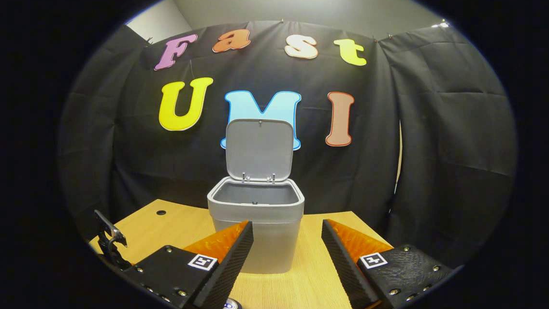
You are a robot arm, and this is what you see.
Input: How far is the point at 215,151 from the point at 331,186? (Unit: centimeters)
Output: Between the point at 215,151 and the point at 331,186, the distance is 59.0 cm.
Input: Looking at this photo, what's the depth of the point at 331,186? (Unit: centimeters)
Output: From where the picture was taken, the point at 331,186 is about 72.5 cm away.
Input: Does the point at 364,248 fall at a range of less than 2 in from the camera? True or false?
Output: false
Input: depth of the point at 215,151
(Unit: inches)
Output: The range from the camera to the point at 215,151 is 26.0 in.
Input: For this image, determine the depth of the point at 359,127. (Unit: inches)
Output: The depth of the point at 359,127 is 26.7 in.
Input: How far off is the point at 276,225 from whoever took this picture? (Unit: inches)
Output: The camera sees the point at 276,225 at a depth of 10.5 in.
